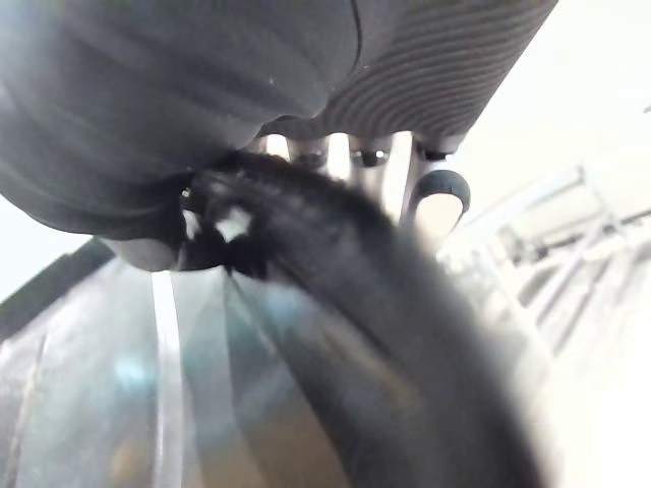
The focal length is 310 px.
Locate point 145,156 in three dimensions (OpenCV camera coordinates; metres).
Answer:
(-0.023, -0.013, 0.041)

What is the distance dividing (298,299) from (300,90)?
0.199 ft

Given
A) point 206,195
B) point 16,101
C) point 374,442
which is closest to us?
point 16,101

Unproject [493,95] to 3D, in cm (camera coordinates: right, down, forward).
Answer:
(3.7, -3.4, 6.4)

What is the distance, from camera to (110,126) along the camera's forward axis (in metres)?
0.035

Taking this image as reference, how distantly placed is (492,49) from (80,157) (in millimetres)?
63

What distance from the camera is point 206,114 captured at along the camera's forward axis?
4.0cm

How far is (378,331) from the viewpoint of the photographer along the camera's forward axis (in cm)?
10.6

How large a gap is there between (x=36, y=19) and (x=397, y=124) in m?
0.060

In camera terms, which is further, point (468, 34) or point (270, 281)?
point (270, 281)

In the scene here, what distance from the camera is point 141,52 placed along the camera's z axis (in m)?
0.030

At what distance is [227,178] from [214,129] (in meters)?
0.033

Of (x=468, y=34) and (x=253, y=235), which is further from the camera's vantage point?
(x=253, y=235)

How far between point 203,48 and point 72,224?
0.120 feet

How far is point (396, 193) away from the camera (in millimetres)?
88

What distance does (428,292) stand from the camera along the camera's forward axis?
0.096 m

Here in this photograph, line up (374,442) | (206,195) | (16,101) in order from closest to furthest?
(16,101) < (206,195) < (374,442)

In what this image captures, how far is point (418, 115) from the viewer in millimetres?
65

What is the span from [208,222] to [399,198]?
0.171 feet

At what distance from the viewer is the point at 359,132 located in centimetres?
7.1

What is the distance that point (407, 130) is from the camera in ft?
0.236

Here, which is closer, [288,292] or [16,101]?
[16,101]

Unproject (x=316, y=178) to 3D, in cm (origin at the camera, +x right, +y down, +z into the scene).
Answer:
(0.0, -2.0, 7.8)
